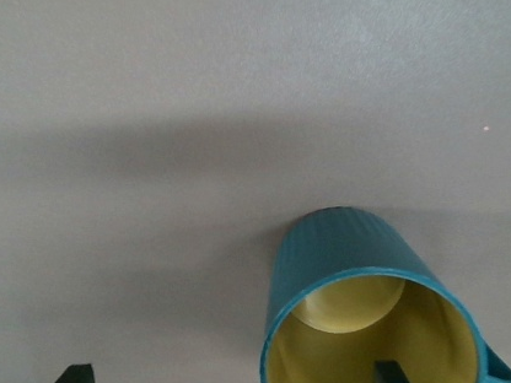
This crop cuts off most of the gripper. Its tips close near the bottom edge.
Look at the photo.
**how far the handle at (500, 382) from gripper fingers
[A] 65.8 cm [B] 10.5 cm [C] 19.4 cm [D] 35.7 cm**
[B] 10.5 cm

